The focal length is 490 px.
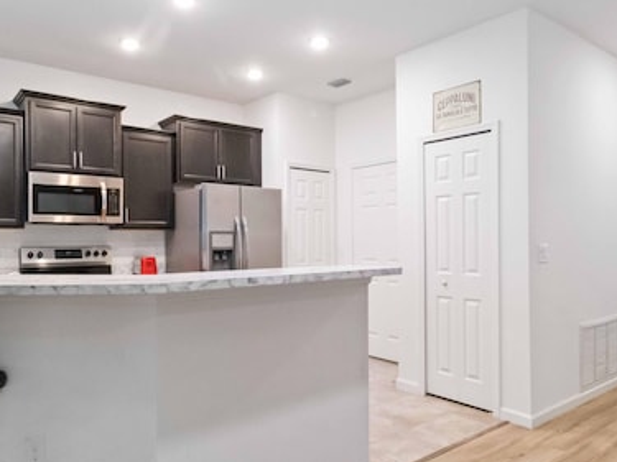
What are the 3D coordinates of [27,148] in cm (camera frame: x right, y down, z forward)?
(-222, -64, 381)

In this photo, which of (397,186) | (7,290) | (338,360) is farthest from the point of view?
(397,186)

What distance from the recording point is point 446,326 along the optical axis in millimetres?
3821

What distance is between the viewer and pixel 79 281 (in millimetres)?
1576

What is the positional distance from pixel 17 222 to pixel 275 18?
2.52 meters

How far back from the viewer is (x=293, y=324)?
7.15 ft

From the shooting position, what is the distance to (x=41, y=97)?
386cm

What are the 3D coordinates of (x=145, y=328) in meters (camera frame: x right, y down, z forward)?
(-0.59, 0.35, 1.74)

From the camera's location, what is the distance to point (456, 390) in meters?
3.73

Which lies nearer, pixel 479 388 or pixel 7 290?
pixel 7 290

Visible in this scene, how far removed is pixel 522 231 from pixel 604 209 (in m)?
1.22

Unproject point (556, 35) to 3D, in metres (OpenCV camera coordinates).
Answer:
(1.78, -1.40, 3.69)

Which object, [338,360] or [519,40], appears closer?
[338,360]

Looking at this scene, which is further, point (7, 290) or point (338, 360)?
point (338, 360)

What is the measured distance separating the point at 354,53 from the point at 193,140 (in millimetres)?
1726

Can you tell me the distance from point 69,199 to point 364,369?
9.46ft

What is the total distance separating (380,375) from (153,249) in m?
2.53

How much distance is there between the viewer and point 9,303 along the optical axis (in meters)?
1.78

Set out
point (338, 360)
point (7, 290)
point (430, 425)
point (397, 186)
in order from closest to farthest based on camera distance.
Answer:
1. point (7, 290)
2. point (338, 360)
3. point (430, 425)
4. point (397, 186)

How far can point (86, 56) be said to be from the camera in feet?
13.4

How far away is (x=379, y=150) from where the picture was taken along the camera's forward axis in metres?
5.30

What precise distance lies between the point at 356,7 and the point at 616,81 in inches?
99.1

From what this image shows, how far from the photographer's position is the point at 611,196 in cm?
421
